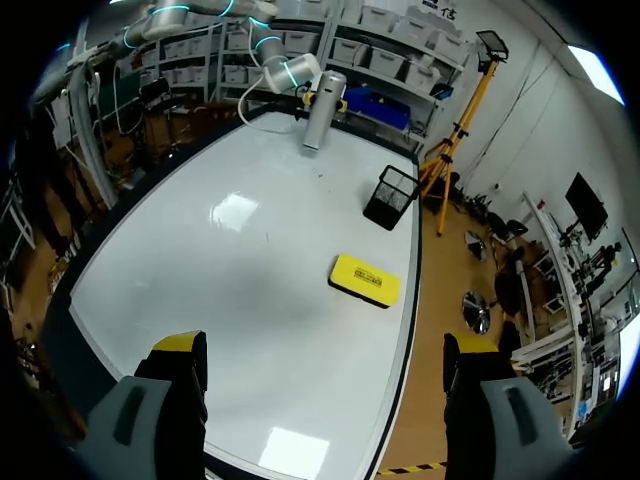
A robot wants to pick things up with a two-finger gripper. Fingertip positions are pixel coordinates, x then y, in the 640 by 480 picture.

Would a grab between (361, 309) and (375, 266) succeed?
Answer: Yes

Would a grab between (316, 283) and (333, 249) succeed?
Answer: No

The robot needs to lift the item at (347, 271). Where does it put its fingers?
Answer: [[368, 313], [380, 267]]

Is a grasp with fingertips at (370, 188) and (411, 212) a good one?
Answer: Yes

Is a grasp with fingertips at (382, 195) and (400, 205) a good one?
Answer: No

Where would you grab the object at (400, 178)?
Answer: [[376, 179], [415, 202]]

